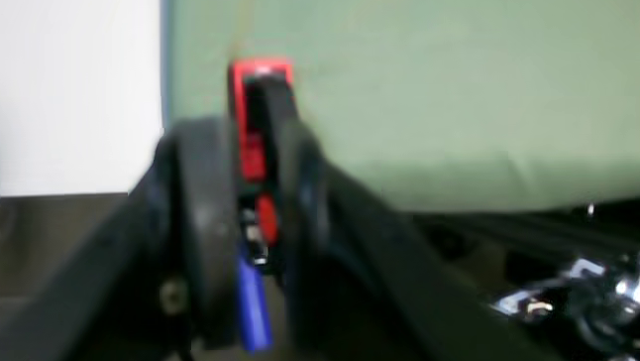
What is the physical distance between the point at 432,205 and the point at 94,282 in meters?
0.250

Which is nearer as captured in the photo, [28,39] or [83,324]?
[83,324]

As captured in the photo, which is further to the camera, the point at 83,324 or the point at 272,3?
the point at 272,3

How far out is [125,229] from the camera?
0.085m

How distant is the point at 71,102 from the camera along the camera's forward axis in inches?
8.70

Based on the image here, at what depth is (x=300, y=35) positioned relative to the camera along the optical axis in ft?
0.855

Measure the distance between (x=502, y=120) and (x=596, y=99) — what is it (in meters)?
0.072

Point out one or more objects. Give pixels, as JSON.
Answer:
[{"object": "red clamp", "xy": [256, 100]}]

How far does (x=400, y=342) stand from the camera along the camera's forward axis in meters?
0.071

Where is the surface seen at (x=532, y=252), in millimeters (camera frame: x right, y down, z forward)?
(232, 80, 630)

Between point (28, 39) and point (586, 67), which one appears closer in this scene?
point (28, 39)

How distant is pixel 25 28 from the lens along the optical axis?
0.690ft

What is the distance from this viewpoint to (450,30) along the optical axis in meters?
0.297

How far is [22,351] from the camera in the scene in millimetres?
59

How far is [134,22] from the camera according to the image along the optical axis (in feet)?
0.751

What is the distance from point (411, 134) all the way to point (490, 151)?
0.053 metres

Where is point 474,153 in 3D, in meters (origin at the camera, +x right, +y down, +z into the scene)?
(0.083, -0.015, 0.313)

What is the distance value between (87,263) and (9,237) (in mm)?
860
